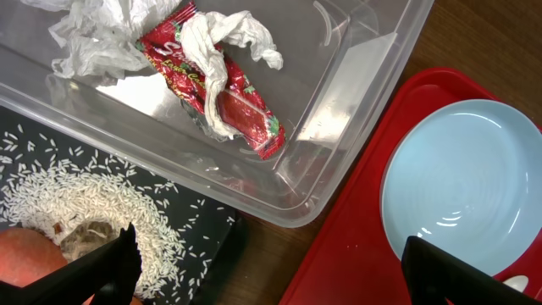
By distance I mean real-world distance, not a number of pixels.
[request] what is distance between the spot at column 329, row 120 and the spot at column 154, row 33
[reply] 14.8 cm
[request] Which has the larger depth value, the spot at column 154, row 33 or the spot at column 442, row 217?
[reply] the spot at column 442, row 217
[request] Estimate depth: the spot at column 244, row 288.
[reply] 26.9 cm
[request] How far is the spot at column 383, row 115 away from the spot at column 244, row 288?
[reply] 21.4 cm
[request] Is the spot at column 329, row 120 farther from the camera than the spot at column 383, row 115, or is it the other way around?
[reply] the spot at column 383, row 115
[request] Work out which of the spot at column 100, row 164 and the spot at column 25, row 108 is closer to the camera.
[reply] the spot at column 25, row 108
